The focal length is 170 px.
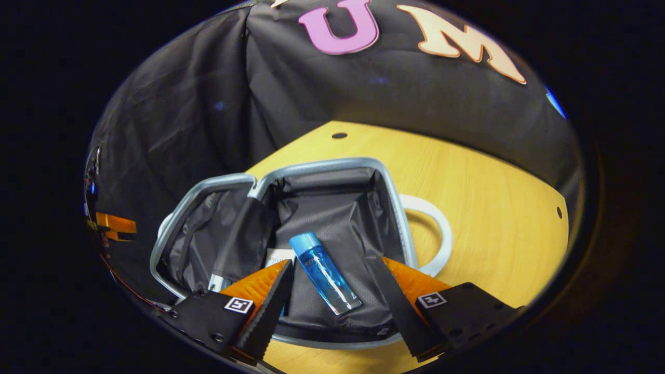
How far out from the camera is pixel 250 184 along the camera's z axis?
328mm

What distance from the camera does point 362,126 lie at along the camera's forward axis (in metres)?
0.612

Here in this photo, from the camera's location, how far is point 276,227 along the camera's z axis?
28.4cm

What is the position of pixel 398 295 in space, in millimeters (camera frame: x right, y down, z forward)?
(43, 76, 82)

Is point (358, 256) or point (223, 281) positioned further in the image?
point (358, 256)

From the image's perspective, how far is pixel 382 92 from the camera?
16.74 inches

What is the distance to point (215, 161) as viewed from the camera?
27.35 inches

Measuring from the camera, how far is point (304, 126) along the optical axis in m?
0.742

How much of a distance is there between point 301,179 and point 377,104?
408 mm

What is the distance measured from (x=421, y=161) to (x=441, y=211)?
0.187m

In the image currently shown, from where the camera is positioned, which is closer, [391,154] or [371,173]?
[371,173]

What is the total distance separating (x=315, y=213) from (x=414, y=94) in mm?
482

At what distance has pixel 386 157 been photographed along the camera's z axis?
434 mm

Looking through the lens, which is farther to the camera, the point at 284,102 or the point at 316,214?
the point at 284,102

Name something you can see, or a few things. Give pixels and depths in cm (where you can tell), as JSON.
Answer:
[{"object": "wooden table", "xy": [493, 208]}, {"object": "blue skin care bottle", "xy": [325, 273], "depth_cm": 19.3}, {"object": "suitcase", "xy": [321, 164], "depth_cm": 31.2}]

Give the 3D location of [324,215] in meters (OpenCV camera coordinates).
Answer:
(-0.013, 0.046, 0.294)

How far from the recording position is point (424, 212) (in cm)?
23.3

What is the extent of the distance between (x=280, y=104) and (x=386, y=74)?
21.40 inches
